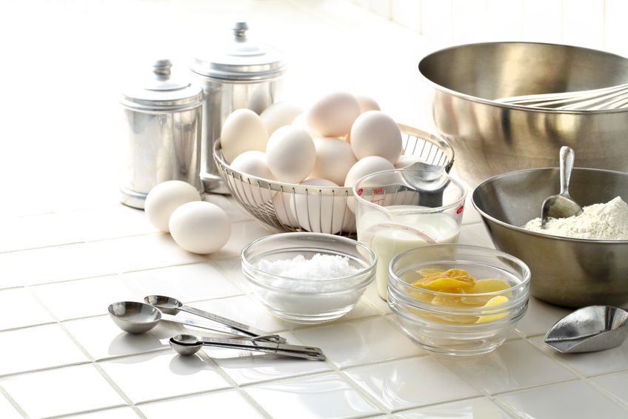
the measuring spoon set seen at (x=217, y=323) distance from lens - 110.6 cm.
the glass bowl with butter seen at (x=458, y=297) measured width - 10.7 cm.
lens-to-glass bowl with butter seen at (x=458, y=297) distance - 104.0 cm.
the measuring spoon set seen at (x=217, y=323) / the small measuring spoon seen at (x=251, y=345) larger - The measuring spoon set.
